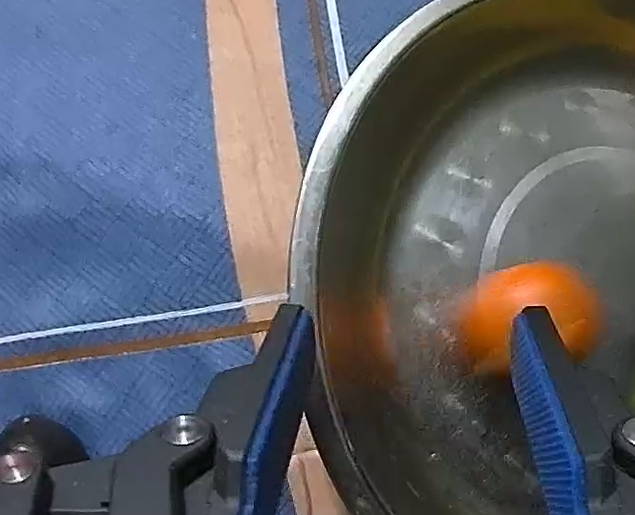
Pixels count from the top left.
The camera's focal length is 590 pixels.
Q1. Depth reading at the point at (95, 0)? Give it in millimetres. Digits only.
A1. 195

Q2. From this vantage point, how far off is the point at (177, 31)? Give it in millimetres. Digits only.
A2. 194

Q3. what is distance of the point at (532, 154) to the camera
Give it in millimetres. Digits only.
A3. 196

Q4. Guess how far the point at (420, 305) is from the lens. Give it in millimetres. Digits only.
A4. 181

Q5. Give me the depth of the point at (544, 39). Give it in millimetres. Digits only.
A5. 191

